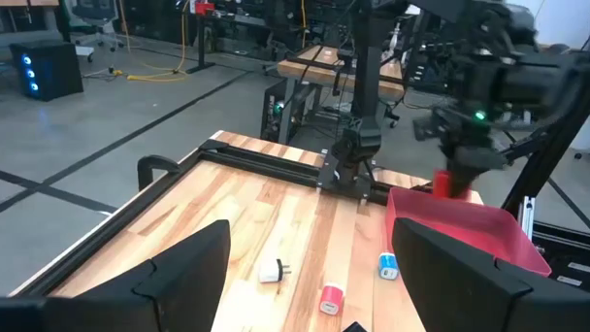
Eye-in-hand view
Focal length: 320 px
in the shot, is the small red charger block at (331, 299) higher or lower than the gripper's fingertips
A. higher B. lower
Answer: B
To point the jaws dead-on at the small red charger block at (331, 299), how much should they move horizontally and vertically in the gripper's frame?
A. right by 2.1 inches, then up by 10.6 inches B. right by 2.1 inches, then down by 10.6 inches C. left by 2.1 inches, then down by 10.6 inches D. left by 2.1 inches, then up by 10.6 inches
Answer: B
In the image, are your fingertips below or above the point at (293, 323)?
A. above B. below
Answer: A
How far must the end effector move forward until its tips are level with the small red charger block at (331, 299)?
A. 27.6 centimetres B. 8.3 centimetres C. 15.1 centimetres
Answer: A
